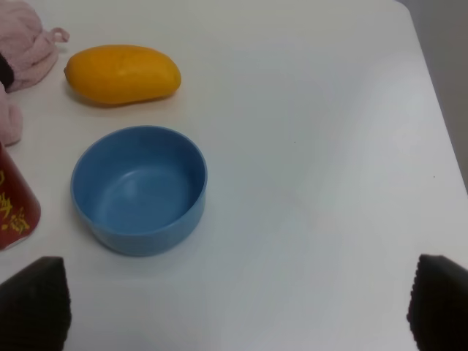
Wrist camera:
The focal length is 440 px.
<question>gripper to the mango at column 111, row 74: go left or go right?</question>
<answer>left</answer>
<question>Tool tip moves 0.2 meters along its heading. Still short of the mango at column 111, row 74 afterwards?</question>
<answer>yes</answer>
